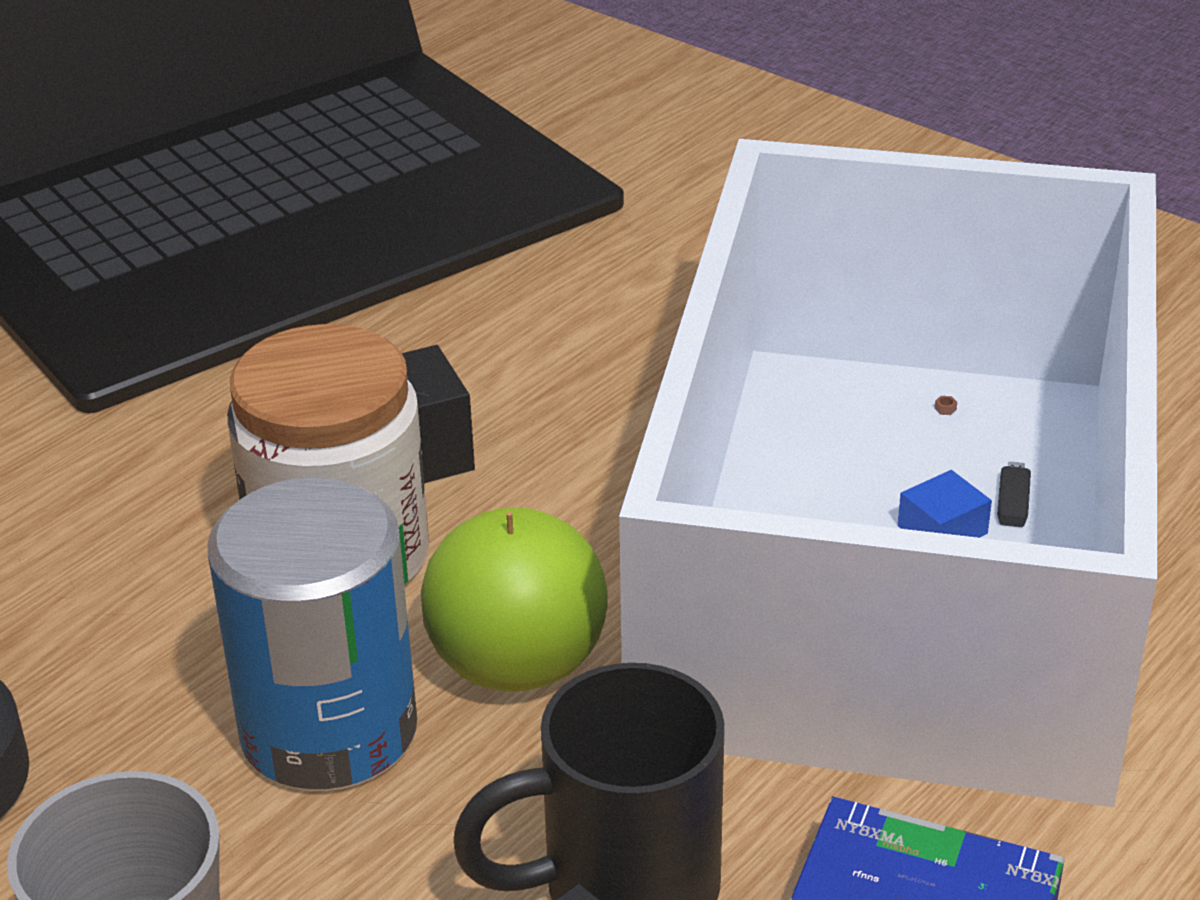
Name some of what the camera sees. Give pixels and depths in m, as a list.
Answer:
- nut (945, 405): 1.045 m
- can (315, 632): 0.798 m

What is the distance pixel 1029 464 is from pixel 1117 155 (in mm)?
2101

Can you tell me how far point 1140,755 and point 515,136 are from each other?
0.578m

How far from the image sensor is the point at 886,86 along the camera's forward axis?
3.181 meters

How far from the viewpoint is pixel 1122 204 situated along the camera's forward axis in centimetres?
100.1

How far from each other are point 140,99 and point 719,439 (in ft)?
1.562

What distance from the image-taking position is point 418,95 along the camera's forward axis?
1308 mm

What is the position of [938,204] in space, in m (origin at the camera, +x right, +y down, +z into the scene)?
(0.164, -0.119, 1.021)

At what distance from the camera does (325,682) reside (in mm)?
814

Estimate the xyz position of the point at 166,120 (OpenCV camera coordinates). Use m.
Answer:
(-0.263, -0.200, 1.275)

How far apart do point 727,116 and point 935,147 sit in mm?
131

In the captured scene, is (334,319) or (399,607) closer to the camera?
(399,607)

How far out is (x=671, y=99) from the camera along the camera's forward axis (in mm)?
1324

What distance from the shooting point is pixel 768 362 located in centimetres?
108.6

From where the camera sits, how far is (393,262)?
1.153 meters

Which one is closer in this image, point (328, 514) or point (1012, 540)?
point (328, 514)

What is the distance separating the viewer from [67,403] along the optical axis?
1.074 m
